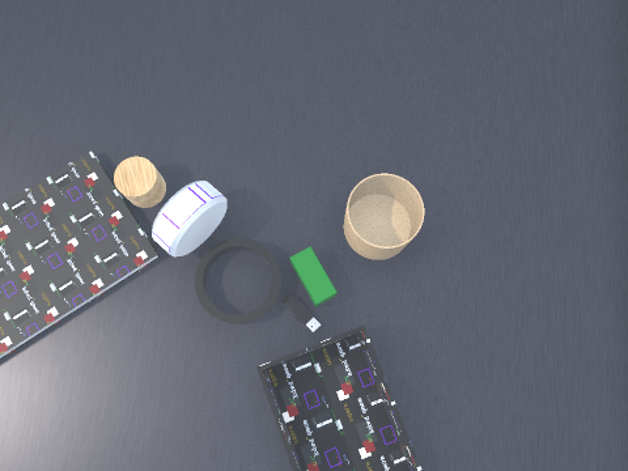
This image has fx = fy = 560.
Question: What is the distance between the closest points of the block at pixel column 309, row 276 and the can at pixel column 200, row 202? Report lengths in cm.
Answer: 9.0

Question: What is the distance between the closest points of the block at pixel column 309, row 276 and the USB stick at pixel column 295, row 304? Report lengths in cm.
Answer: 0.7

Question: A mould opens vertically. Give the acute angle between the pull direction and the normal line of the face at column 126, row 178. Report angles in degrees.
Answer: 0

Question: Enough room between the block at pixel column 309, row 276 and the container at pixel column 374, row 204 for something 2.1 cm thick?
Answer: yes

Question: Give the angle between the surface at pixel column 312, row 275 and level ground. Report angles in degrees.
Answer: 0

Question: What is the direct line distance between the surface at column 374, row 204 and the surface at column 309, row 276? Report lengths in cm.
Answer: 12.0

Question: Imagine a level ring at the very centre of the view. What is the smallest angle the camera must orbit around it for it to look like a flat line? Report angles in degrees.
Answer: 77

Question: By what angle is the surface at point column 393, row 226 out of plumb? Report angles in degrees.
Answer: 90

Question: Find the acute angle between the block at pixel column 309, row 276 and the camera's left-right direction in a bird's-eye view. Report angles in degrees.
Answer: 61

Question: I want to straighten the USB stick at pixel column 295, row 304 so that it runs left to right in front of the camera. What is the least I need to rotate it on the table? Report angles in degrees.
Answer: 46

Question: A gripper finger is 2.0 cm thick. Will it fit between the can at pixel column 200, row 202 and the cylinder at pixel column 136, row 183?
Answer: yes

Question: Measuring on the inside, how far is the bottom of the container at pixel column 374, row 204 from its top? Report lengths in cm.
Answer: 6.4

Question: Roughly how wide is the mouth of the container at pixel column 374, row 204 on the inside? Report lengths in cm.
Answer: 7.8

